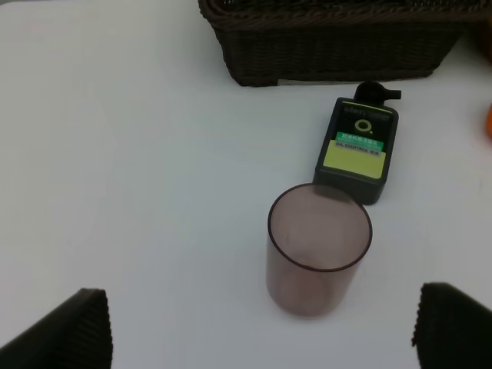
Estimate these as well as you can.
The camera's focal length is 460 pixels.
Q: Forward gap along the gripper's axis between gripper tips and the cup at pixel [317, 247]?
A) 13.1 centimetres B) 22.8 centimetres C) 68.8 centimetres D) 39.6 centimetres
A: B
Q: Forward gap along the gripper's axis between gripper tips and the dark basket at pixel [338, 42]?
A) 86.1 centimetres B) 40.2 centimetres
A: B
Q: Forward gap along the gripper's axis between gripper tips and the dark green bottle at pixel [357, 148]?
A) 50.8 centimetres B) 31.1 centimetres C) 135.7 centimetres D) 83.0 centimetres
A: B
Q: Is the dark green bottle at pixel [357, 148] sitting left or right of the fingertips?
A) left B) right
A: B
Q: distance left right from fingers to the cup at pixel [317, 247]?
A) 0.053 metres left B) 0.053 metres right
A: B
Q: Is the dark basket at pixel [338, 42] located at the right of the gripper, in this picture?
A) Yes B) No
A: A
